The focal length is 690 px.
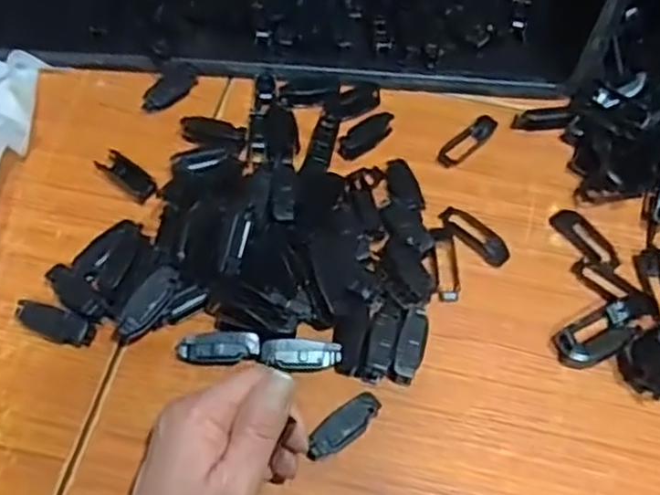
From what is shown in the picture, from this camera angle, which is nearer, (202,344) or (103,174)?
(202,344)

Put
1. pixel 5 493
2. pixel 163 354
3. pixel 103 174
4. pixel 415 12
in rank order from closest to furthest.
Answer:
pixel 5 493 < pixel 163 354 < pixel 103 174 < pixel 415 12

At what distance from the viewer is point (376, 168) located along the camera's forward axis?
515mm

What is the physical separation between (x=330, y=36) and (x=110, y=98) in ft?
0.583

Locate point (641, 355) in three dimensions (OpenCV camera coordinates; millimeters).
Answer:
(189, 66, 418)

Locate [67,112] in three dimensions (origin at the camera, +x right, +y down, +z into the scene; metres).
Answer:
(-0.199, -0.102, 0.524)

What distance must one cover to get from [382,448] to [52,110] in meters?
0.347

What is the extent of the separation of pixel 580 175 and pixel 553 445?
21.3 centimetres

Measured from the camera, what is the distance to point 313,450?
1.307ft

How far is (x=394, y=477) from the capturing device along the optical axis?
403 mm

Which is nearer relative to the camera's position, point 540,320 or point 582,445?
point 582,445

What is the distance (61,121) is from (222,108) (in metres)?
0.120

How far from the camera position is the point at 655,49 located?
557 mm

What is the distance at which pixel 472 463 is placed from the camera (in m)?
0.408

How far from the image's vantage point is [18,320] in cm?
43.6

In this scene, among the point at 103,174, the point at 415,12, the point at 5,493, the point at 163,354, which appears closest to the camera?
the point at 5,493

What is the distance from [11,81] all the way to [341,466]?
38.1cm

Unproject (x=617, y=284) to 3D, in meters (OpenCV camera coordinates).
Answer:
(0.197, 0.025, 0.471)

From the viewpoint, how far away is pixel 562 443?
1.365 feet

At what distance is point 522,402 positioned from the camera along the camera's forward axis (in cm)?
42.9

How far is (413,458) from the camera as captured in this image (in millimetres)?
409

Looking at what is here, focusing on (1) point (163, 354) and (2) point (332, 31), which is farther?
(2) point (332, 31)

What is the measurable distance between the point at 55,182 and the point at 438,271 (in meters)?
0.282
